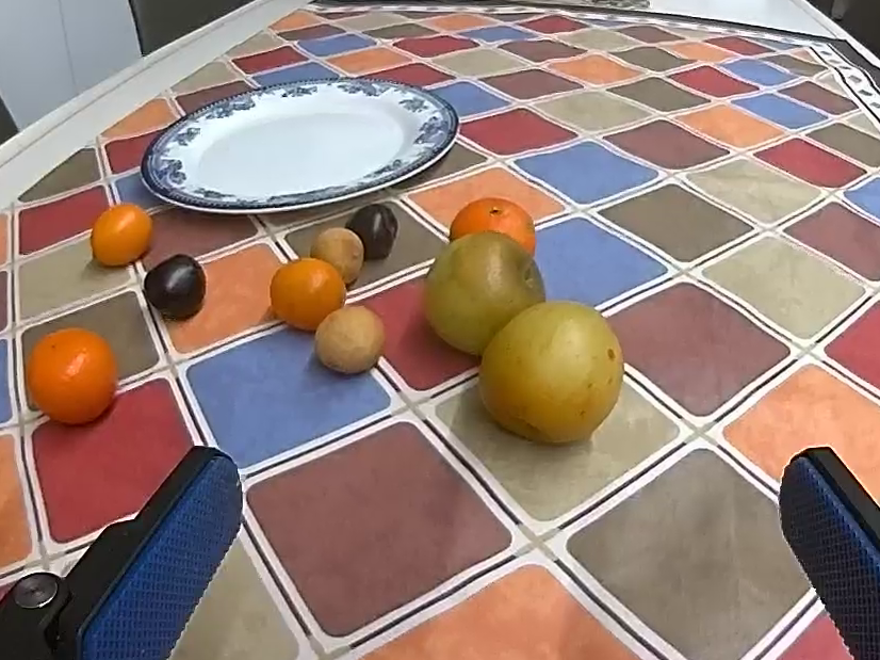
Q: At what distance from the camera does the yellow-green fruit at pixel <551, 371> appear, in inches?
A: around 8.1 inches
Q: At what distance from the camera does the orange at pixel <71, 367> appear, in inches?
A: around 8.2 inches
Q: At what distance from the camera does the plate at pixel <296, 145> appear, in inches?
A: around 16.9 inches
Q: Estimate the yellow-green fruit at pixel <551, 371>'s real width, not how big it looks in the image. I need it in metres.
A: around 0.046 metres
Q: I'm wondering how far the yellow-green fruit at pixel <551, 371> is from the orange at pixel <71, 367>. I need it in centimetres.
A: around 17.9 centimetres
